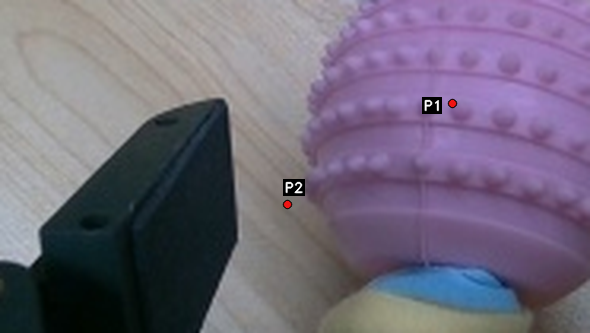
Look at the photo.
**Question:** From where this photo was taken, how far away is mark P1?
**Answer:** The depth of mark P1 is 8.9 cm.

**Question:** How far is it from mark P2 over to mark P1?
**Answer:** The segment joining mark P2 and mark P1 has a length of 6.2 cm.

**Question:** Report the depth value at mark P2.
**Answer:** Mark P2 sits 14.5 cm from the camera.

